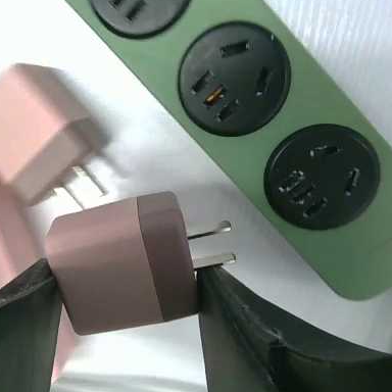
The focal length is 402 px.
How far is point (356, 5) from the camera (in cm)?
14.3
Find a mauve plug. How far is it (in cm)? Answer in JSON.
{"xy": [109, 257], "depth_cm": 12.4}
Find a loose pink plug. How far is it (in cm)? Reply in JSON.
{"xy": [22, 130], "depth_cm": 15.8}
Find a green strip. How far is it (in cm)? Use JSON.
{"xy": [303, 99], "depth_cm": 13.2}
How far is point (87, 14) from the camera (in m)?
0.14
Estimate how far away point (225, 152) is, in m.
0.14
